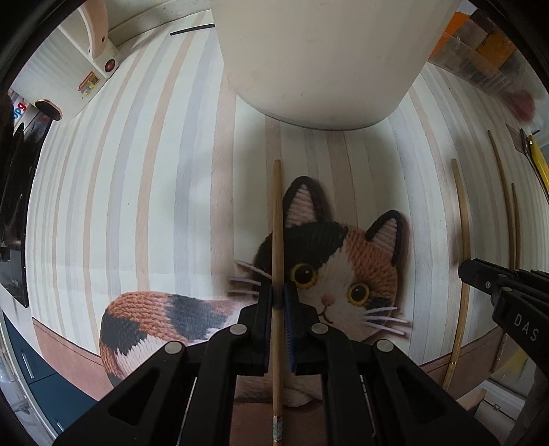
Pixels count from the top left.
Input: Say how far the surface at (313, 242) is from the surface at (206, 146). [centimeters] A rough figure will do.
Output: My estimate is 10 cm.
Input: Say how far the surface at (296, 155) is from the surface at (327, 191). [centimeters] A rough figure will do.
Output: My estimate is 3 cm.
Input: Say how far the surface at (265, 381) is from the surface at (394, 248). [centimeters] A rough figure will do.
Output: My estimate is 13 cm.
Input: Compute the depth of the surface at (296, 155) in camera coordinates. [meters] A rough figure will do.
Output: Around 0.14 m.
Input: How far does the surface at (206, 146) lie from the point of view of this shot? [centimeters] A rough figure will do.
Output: The camera is 14 cm from the surface at (206, 146).
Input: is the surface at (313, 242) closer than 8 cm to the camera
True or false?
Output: false
